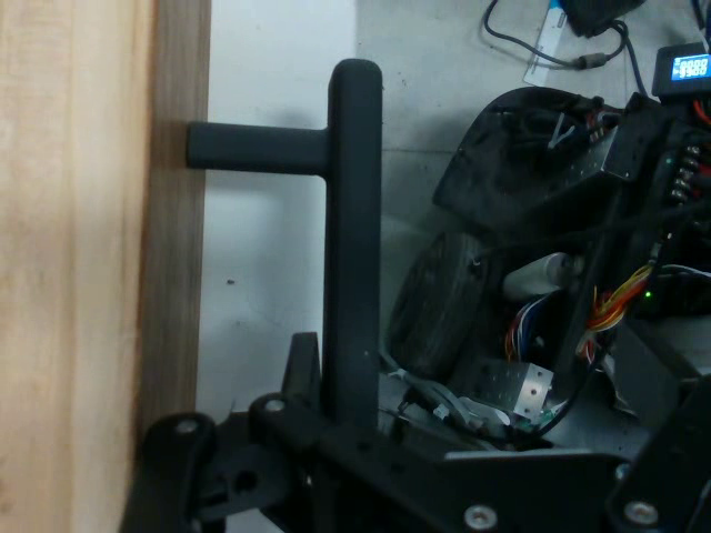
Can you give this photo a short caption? A robot gripper at a black handle on a wooden surface, with a wheeled machine on the floor beyond.
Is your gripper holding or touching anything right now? It appears to be at the lower end of the black bar handle, though I can't tell for sure whether it's gripping it.
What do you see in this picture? I see a light wooden panel on the left with a black bar handle sticking out from it, my black gripper at the bottom, and a black wheeled device with exposed colourful wires on a pale floor to the right.
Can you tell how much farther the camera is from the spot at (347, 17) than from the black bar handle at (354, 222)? 10 centimeters
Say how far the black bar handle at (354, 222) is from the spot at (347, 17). 13 centimeters
